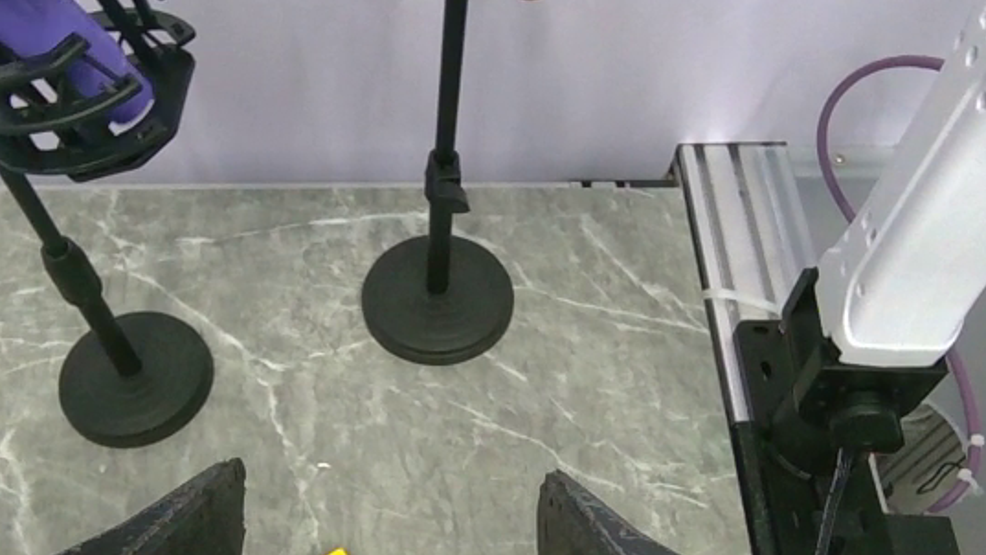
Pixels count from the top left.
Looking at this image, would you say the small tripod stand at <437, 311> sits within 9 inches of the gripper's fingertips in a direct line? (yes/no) No.
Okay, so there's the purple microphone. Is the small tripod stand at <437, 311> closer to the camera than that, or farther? Farther.
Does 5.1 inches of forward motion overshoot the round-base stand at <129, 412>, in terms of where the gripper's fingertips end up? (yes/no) No.
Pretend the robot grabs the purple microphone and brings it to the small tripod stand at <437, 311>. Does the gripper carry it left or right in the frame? Right.
